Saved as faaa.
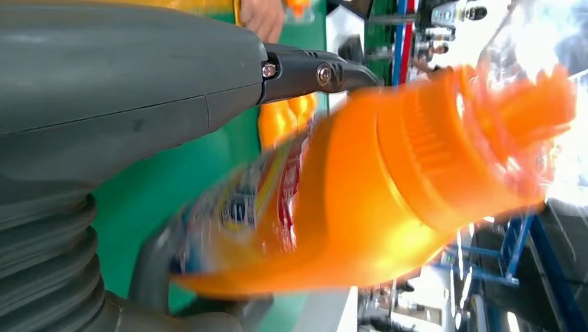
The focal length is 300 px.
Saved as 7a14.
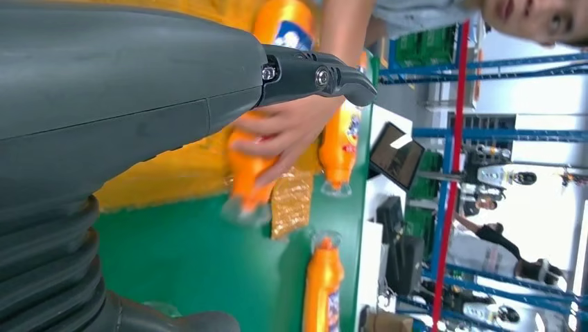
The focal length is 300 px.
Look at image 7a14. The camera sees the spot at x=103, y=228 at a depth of 11.2 in.
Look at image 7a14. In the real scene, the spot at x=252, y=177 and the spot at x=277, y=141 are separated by 2.5 in, point to point.
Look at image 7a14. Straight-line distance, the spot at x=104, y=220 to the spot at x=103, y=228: 0.3 in.
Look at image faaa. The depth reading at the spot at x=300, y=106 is 26.1 in.
